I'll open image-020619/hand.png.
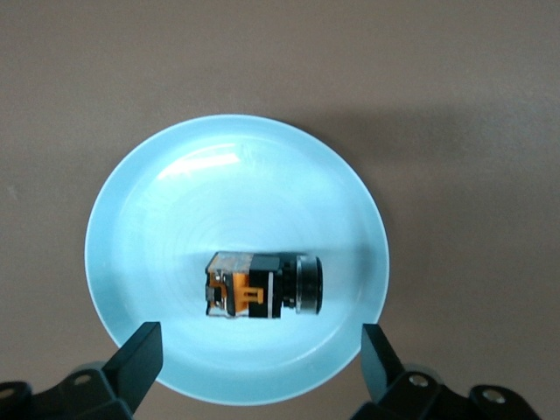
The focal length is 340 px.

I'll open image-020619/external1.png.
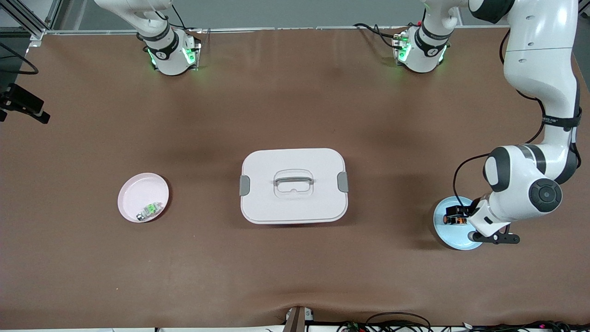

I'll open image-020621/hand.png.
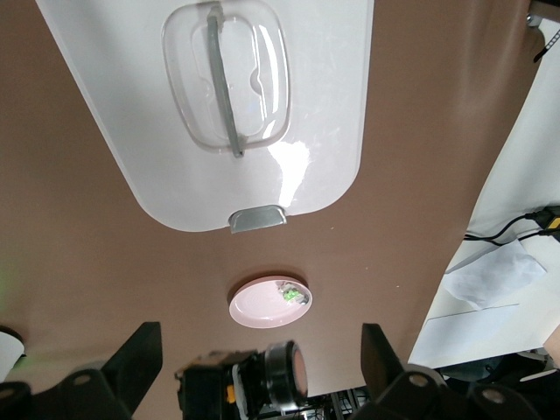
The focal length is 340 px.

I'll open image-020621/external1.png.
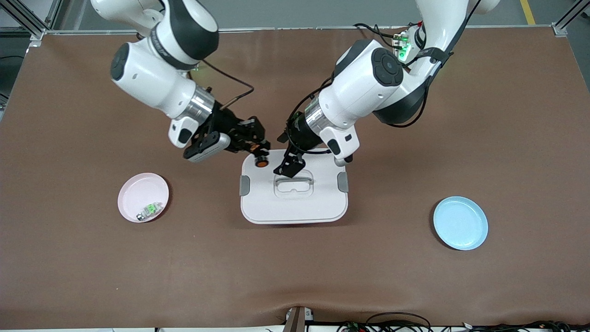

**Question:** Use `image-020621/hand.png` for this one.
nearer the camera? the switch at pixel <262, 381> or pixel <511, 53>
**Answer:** The switch at pixel <262, 381>

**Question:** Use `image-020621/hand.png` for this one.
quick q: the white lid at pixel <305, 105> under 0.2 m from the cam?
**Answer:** Nope

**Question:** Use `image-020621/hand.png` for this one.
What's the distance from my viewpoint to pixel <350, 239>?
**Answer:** 0.669 m

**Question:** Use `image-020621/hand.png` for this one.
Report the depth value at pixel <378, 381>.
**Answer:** 0.124 m

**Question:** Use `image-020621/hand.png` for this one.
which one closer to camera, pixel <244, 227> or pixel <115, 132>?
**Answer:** Pixel <115, 132>

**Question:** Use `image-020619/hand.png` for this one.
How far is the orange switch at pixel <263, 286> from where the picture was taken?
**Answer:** 0.188 m

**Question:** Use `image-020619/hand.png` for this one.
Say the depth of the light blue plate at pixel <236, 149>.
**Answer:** 0.199 m

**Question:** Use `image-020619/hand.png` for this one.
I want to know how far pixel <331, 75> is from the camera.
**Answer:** 0.199 m

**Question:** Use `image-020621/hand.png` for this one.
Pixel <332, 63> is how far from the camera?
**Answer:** 0.282 m

